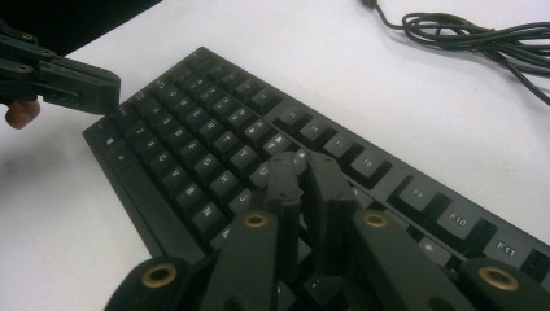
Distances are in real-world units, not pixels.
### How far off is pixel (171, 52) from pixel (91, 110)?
About 5.6 in

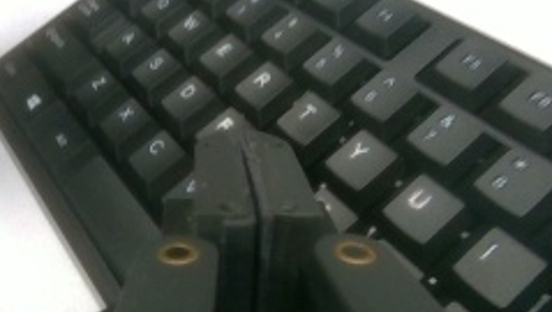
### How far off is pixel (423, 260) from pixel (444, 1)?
About 4.2 in

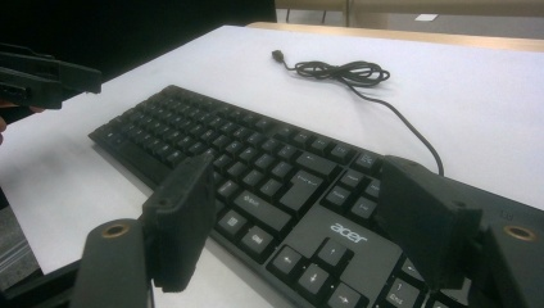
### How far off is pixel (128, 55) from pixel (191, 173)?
About 23.8 in

